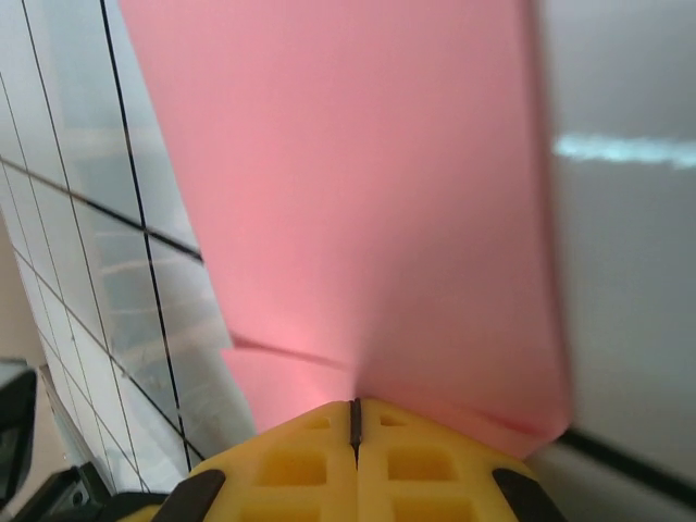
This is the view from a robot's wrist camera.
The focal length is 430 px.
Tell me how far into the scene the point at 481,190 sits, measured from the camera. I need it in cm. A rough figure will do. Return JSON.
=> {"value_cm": 6}
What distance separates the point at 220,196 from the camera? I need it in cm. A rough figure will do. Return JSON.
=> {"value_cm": 11}
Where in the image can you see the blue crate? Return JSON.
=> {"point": null}
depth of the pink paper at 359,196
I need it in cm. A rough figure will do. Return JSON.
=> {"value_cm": 8}
